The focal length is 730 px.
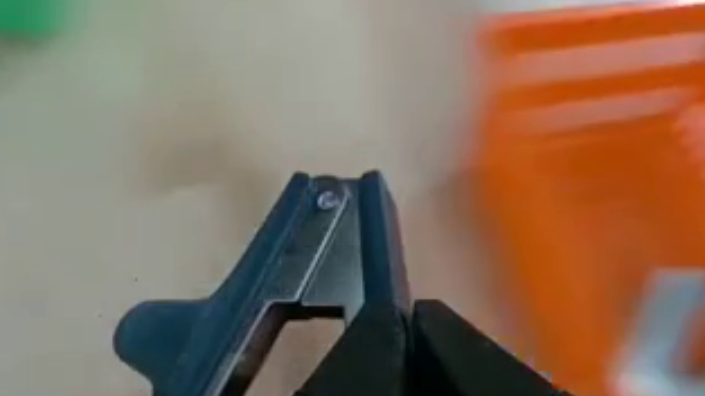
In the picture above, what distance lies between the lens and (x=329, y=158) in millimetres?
244

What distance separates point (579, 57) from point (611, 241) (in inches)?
2.51

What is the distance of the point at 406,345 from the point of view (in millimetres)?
90

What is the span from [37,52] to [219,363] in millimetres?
163

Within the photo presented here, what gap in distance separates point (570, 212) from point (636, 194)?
0.089 ft

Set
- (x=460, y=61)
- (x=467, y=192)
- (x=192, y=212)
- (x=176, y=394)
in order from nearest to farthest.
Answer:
(x=176, y=394), (x=192, y=212), (x=467, y=192), (x=460, y=61)

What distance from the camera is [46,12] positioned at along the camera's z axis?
0.766 ft

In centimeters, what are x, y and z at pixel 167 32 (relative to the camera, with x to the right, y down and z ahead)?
(-6.5, -5.8, 25.6)

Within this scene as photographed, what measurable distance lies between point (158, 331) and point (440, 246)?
0.115 metres

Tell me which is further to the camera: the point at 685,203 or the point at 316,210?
the point at 685,203

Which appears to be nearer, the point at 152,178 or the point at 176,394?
the point at 176,394

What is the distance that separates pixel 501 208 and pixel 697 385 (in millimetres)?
81

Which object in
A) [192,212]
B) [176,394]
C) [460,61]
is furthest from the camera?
[460,61]

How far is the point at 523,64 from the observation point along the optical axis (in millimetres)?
216

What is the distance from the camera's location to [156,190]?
22.7 cm

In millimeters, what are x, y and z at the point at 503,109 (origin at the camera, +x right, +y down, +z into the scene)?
(46, -27, 222)

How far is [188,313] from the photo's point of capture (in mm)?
141

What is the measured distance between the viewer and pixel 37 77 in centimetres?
23.8

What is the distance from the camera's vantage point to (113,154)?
231 millimetres

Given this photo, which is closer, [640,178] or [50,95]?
[50,95]

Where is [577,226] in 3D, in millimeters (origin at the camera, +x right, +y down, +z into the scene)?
(75, 9, 243)

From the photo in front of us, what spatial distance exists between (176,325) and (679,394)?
15.8 cm

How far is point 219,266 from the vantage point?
8.64 inches
